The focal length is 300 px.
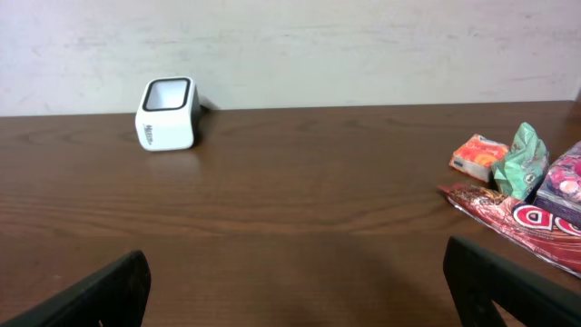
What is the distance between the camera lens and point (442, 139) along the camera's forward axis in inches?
18.87

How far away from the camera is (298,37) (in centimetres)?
52.8

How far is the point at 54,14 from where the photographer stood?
0.525m

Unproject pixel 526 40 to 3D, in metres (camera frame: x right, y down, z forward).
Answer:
(0.424, -0.216, 0.518)

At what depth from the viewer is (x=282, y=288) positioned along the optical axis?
270 millimetres

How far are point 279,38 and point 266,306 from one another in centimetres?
44.3

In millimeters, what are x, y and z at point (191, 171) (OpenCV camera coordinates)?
(-143, 13, 436)

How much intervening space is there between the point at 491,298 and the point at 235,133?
0.486m

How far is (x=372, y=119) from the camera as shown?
55.0 cm

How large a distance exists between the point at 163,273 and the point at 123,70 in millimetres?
454

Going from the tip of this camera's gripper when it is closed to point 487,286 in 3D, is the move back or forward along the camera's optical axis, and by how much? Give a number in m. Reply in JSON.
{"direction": "back", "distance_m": 0.019}

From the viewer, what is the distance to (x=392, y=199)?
365 mm

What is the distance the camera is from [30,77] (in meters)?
0.592

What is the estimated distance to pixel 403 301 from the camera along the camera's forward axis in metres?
0.255

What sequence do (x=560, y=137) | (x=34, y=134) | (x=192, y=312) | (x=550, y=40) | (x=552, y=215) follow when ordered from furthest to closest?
1. (x=34, y=134)
2. (x=550, y=40)
3. (x=560, y=137)
4. (x=552, y=215)
5. (x=192, y=312)

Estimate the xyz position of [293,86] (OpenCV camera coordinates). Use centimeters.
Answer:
(1.2, -14.8, 57.8)

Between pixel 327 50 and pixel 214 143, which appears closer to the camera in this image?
pixel 214 143

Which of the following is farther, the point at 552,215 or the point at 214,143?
the point at 214,143

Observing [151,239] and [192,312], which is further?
[151,239]

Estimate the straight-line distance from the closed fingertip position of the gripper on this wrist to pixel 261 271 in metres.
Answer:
0.207

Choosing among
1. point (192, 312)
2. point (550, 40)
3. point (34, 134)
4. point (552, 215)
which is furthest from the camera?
point (34, 134)

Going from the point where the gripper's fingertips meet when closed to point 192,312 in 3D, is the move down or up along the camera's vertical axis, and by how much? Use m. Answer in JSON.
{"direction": "down", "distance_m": 0.097}

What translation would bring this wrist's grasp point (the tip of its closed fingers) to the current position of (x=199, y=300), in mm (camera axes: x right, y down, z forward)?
(-80, 90, 170)

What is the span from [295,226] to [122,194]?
24.2 centimetres

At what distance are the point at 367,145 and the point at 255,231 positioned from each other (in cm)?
24.0

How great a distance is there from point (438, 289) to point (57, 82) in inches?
29.26

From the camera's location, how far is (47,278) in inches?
11.41
